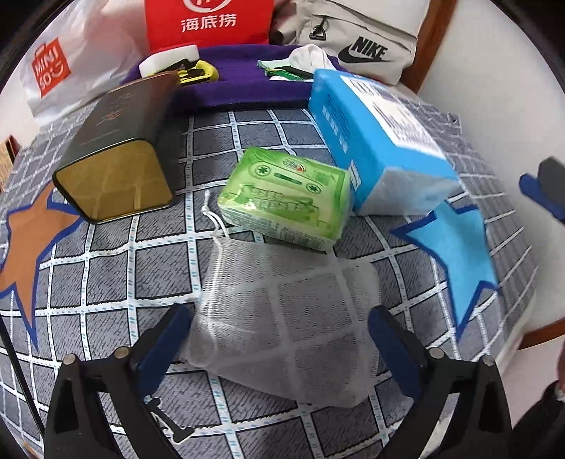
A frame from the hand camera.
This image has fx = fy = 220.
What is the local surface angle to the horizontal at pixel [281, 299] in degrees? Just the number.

0

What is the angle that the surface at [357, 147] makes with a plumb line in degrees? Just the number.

5

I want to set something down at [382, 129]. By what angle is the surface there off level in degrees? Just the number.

4

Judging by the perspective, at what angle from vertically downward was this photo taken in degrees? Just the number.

31

